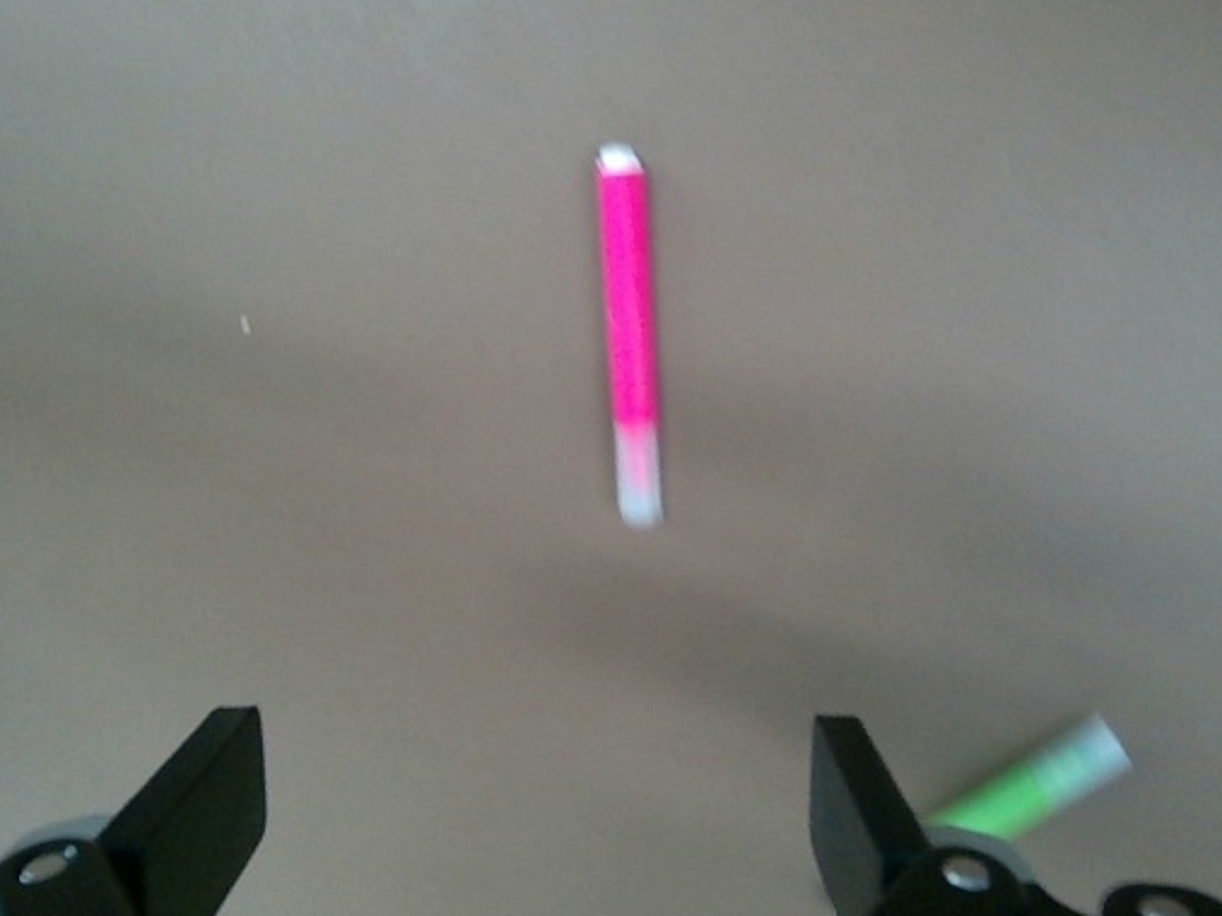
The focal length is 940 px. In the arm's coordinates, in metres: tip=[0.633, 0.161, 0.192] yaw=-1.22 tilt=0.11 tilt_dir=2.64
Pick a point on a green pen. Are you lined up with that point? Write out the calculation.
Green pen: at (1081, 760)
Where the gripper would land: (617, 463)
Offset right in the image: about 0.175 m
Offset up in the image: about -0.114 m
Image right, in the arm's axes = (cos(yaw), sin(yaw)) = (cos(-1.22), sin(-1.22)) = (0.344, -0.939)
Image up, in the arm's axes = (-sin(yaw), cos(yaw)) = (0.939, 0.344)
Move = offset right * image right + offset up * image up = 0.175 * (0.344, -0.939) + (-0.114) * (0.939, 0.344) = (-0.047, -0.204) m
Target = tip + move = (0.633, 0.161) + (-0.047, -0.204) = (0.586, -0.043) m
Length of the move = sqrt((-0.047)^2 + (-0.204)^2) = 0.209 m
Lined up (within 0.02 m)? 0.209 >= 0.02, so no
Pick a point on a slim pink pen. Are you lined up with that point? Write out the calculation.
Slim pink pen: at (620, 177)
Where the gripper would land: (617, 463)
Offset right in the image: about 0.002 m
Offset up in the image: about 0.104 m
Image right, in the arm's axes = (cos(yaw), sin(yaw)) = (cos(-1.22), sin(-1.22)) = (0.344, -0.939)
Image up, in the arm's axes = (-sin(yaw), cos(yaw)) = (0.939, 0.344)
Move = offset right * image right + offset up * image up = 0.002 * (0.344, -0.939) + 0.104 * (0.939, 0.344) = (0.098, 0.034) m
Target = tip + move = (0.633, 0.161) + (0.098, 0.034) = (0.731, 0.195) m
Length of the move = sqrt(0.098^2 + 0.034^2) = 0.104 m
Lined up (within 0.02 m)? 0.104 >= 0.02, so no
